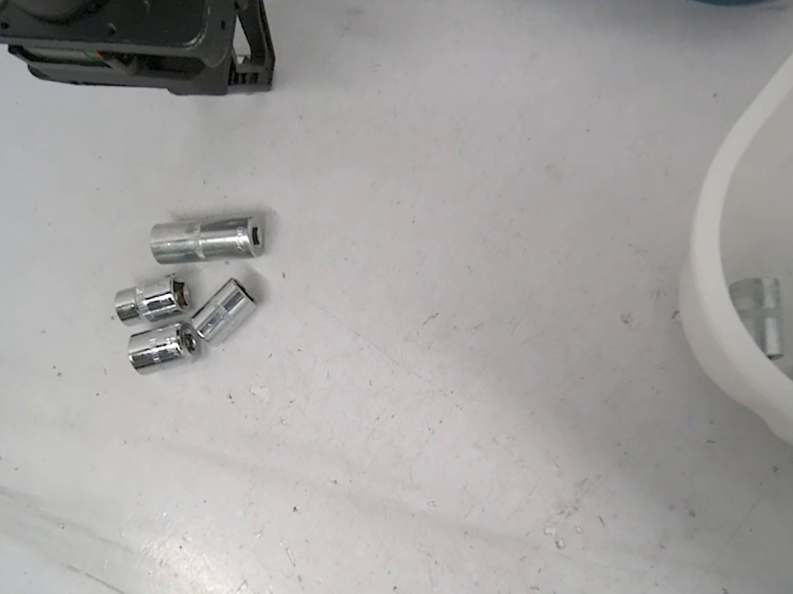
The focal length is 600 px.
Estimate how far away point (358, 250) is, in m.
0.25
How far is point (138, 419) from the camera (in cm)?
26.9
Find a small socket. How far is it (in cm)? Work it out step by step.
Position in the image: (147, 304)
Edges: (115, 313), (187, 291)
Span in pixels = √((187 − 115)² + (313 − 291)²) = 75 px
Physical span ≈ 3.3 cm
Distance from the camera = focal length × physical span / span in pixels = 600 × 3.3 / 75 = 26.4 cm
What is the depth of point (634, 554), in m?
0.21
